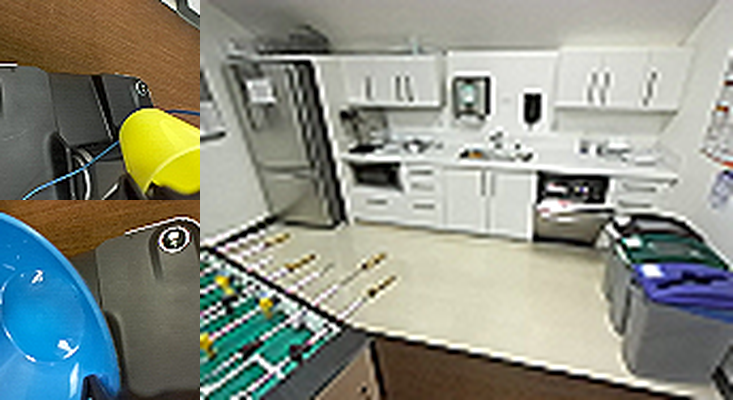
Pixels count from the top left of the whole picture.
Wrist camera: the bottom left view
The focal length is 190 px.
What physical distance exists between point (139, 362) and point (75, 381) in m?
0.28

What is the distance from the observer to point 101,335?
112mm

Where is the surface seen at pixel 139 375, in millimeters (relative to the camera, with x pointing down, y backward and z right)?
(153, -406, 78)

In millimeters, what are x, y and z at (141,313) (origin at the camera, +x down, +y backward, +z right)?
(30, -430, 86)

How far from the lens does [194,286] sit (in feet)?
1.33

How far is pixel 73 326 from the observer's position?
0.513 feet

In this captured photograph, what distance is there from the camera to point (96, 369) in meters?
0.13

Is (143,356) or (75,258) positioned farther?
(75,258)

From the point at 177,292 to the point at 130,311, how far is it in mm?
99

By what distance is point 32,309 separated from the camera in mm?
167

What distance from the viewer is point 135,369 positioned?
0.41 m

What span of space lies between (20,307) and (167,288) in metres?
0.33

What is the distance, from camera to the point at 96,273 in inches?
20.61

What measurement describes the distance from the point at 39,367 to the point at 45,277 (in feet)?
0.27

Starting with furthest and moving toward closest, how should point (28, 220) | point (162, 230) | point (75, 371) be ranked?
point (28, 220) → point (162, 230) → point (75, 371)

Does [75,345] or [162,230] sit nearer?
[75,345]

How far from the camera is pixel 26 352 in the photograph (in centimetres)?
17.7

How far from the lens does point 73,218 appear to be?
0.71 m

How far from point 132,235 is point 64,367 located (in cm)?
38.7

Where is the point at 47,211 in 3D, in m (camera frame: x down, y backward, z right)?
(-0.359, -0.757, -0.211)

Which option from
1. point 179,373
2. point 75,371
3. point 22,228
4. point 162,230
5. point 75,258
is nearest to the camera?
point 22,228

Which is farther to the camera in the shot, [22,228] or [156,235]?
[156,235]

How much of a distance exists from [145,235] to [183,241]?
0.08 meters
